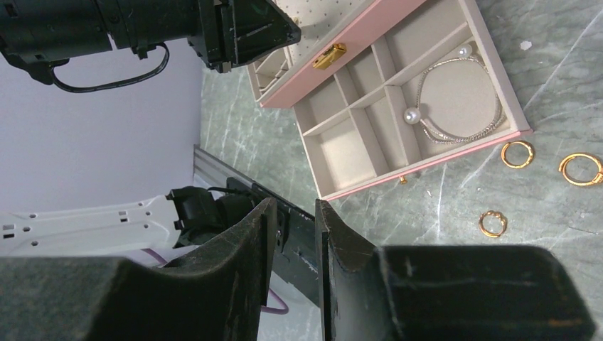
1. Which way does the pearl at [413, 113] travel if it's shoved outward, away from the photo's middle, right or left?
right
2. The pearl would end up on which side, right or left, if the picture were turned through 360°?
right
